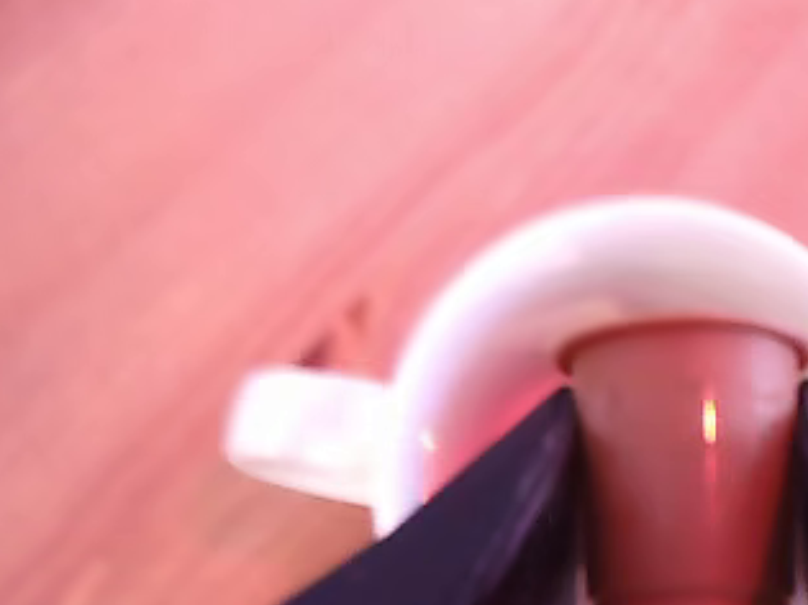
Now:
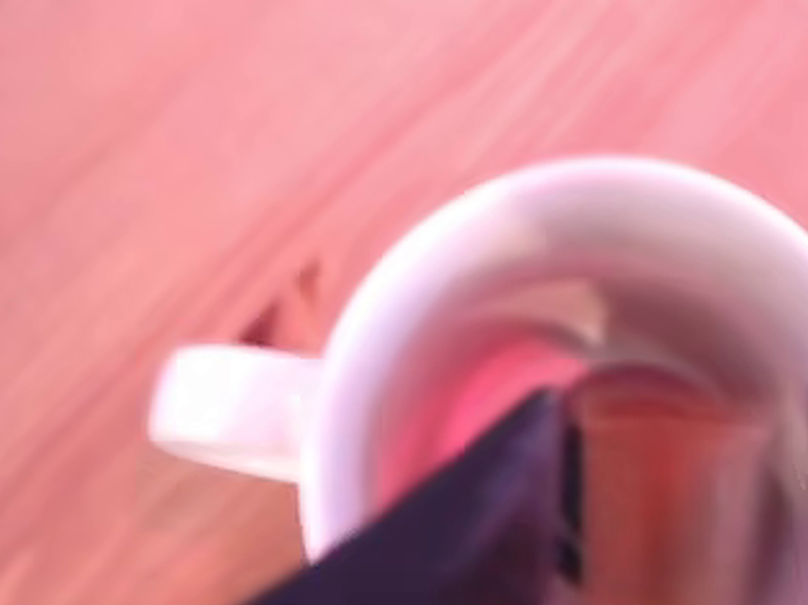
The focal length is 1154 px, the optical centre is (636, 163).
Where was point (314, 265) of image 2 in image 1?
[363, 299]
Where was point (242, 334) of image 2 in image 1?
[301, 363]
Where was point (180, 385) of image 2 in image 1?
[255, 406]
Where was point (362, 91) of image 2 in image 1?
[408, 136]
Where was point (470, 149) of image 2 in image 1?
[509, 191]
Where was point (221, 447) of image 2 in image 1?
[298, 466]
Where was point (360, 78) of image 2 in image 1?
[406, 124]
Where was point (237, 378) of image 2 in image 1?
[313, 402]
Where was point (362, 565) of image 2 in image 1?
on the gripper
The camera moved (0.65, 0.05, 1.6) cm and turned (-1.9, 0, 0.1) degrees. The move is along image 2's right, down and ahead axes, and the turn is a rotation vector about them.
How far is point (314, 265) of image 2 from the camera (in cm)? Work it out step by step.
In image 1: (363, 299)
Lens distortion: small
Without the rotation = (363, 299) rotated by (1.9, 0, -0.1) degrees = (364, 261)
Parallax in x = 364 − 314 = 50 px
Pixels from centre = 364 − 636 = -272 px
Depth = (focal length × move right − pixels from centre × move ahead) ÷ parallax = (1154 × 0.65 − (-272) × 1.6) ÷ 50 = (750.1 − (-435.2)) ÷ 50 = 1185.3 ÷ 50 = 23.7 cm
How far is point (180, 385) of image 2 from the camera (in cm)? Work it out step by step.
In image 1: (255, 406)
Lens distortion: small
Without the rotation = (255, 406) rotated by (1.9, 0, -0.1) degrees = (258, 367)
Parallax in x = 258 − 180 = 78 px
Pixels from centre = 258 − 636 = -378 px
Depth = (focal length × move right − pixels from centre × move ahead) ÷ parallax = (1154 × 0.65 − (-378) × 1.6) ÷ 78 = (750.1 − (-604.8)) ÷ 78 = 1354.9 ÷ 78 = 17.4 cm
